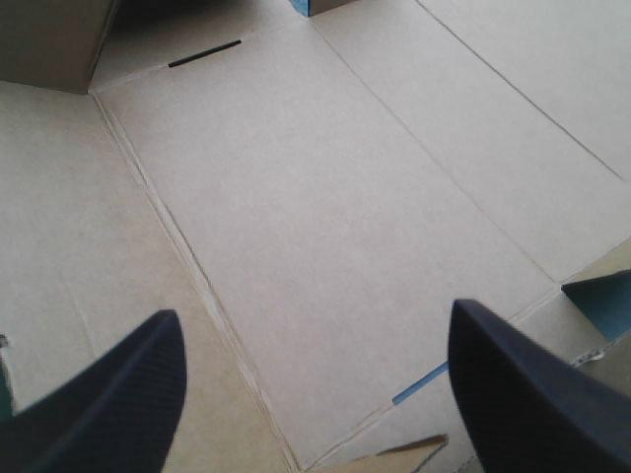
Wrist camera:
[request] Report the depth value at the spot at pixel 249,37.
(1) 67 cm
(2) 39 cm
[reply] (2) 39 cm
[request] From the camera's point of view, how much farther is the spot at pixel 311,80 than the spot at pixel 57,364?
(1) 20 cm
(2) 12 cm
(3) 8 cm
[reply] (2) 12 cm
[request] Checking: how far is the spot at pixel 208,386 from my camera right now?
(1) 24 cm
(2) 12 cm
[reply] (1) 24 cm
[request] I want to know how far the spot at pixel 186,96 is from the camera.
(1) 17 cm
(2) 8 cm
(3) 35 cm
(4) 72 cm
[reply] (3) 35 cm
